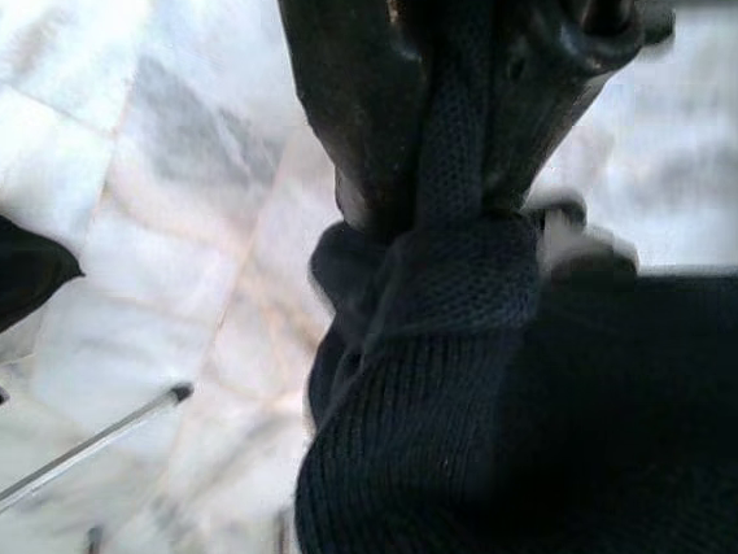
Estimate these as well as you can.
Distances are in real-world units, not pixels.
dist pixel (158, 74) to pixel (153, 506): 80.5 cm
dist pixel (231, 183) to pixel (236, 515): 66.5 cm
dist pixel (161, 475) to pixel (682, 480): 110.3 cm
